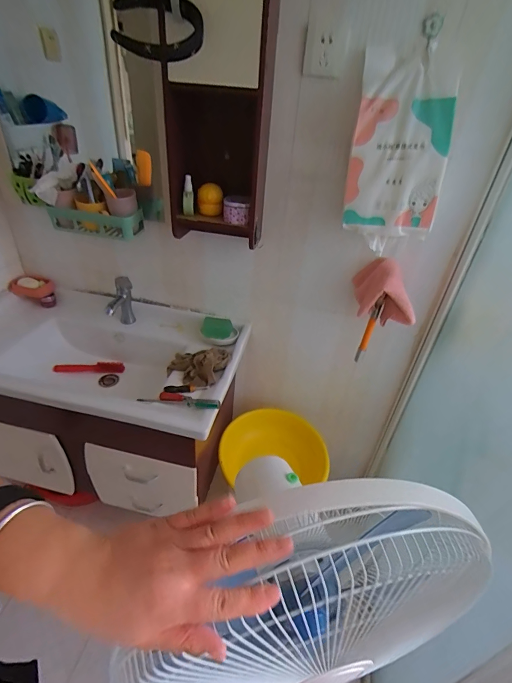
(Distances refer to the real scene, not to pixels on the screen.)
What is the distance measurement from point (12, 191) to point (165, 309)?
539mm

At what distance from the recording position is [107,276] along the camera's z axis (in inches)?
45.82

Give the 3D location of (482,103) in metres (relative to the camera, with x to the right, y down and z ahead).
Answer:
(0.473, -0.496, 0.733)

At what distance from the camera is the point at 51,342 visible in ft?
3.835

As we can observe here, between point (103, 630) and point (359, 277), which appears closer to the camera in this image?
point (103, 630)

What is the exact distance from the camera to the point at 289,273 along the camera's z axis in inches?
40.98

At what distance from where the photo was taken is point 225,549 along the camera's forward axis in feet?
0.872

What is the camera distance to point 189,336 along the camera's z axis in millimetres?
1148

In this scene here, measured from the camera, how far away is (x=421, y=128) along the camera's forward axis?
0.730 meters

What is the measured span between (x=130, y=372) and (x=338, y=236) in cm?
78.7

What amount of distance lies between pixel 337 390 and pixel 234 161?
0.821 meters

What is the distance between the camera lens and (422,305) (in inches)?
41.44

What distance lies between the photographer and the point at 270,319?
1.164m

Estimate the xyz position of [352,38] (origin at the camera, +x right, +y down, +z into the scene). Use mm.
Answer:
(197, -617, 717)

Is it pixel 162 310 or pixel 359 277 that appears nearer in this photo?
pixel 359 277

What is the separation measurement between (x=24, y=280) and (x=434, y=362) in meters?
1.346

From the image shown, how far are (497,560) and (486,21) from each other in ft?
3.196

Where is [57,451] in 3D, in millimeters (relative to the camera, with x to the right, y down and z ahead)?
(-612, 340, 1082)

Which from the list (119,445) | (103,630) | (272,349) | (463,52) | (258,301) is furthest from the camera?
(272,349)

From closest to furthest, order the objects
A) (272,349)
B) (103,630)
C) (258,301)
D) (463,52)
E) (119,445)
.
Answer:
(103,630), (463,52), (119,445), (258,301), (272,349)

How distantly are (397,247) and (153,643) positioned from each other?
84.4 cm

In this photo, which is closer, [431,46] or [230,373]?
[431,46]

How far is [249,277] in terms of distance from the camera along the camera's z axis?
106.6cm
